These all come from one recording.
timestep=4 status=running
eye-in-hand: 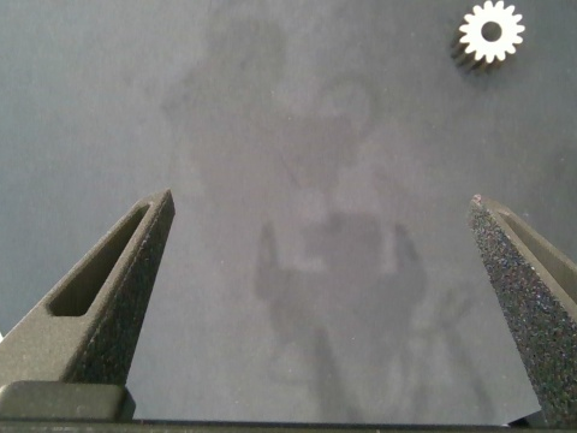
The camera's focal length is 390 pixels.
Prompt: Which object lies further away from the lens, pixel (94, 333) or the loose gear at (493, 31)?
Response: loose gear at (493, 31)

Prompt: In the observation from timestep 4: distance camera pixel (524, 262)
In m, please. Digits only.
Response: 0.09

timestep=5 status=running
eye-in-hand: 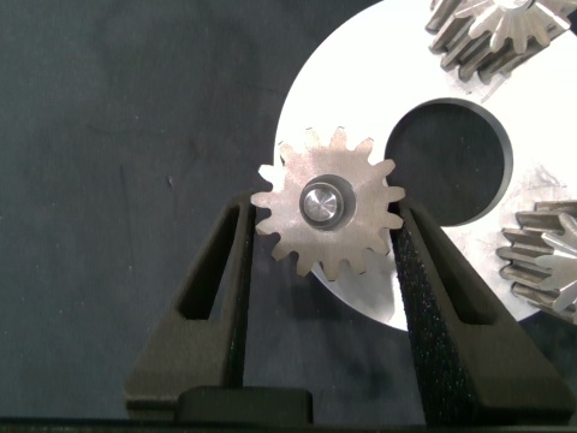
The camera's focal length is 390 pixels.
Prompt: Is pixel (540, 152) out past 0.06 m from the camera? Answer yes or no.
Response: yes

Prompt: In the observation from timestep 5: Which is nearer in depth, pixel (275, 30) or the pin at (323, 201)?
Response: pin at (323, 201)

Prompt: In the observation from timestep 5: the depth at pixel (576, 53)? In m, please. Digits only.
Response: 0.15

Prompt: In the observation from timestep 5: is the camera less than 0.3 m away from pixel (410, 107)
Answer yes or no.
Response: yes

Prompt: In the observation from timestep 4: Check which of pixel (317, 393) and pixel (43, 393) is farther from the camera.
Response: pixel (317, 393)

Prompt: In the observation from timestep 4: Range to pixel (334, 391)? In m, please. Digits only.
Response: 0.32

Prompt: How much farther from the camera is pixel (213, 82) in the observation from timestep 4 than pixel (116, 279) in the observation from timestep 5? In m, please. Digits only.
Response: 0.15

